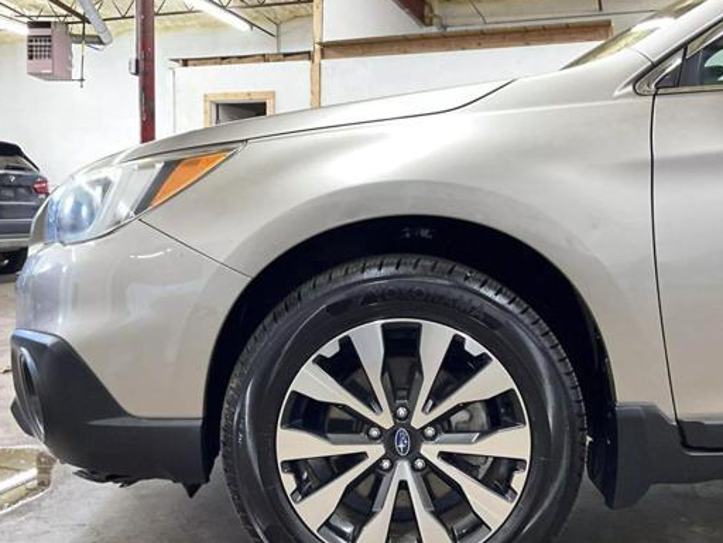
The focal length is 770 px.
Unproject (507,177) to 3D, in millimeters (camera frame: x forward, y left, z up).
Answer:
(1544, -292, 188)

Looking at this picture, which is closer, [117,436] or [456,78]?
[117,436]

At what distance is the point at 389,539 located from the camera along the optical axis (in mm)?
1617

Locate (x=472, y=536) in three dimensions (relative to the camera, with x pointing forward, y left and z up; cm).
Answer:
(160, -23, -55)

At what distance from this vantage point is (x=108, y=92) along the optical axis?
17.8 m

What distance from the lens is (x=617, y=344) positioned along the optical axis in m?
1.53

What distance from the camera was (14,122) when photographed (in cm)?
1876

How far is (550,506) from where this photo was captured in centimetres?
158

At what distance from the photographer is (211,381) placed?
168 cm

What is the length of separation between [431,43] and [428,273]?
24.3 feet

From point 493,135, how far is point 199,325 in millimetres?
716

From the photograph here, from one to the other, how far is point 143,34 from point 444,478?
4995 millimetres

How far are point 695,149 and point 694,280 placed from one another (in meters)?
0.26

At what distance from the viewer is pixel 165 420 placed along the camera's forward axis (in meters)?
1.61

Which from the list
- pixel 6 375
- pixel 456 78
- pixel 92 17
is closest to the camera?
pixel 6 375

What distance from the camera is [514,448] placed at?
1.57m

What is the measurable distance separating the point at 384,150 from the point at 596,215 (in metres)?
0.44

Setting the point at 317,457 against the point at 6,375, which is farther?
the point at 6,375

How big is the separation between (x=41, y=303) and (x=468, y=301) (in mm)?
932

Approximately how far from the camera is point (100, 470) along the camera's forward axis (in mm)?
1671

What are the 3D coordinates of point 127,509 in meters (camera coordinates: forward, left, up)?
(2.26, 0.69, -0.70)

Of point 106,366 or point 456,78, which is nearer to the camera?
point 106,366

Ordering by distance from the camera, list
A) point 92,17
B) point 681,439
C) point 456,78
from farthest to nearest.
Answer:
1. point 92,17
2. point 456,78
3. point 681,439
